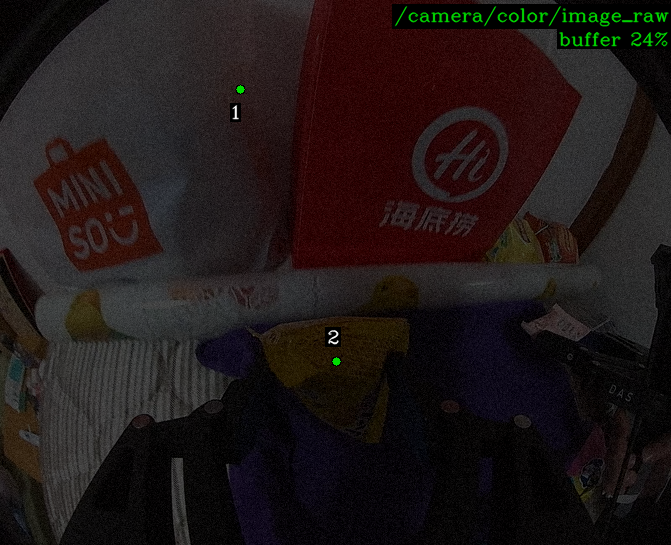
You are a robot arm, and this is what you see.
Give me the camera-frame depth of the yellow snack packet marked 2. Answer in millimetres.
Somewhere near 87 mm.

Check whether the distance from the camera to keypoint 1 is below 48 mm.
No.

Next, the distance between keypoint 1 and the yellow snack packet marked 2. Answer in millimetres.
Roughly 159 mm in a straight line.

